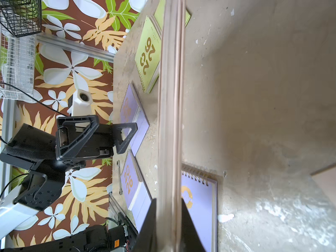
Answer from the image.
* **the spot at pixel (x=324, y=161) depth (from camera) (inches):** 5
* **the spot at pixel (x=84, y=188) camera distance (inches):** 29
* **less depth (the spot at pixel (x=129, y=31) vs the spot at pixel (x=256, y=230)):** spot at pixel (x=256, y=230)
* **the spot at pixel (x=129, y=34) depth estimate (inches):** 23
* **depth of the spot at pixel (x=90, y=32) (inches):** 26
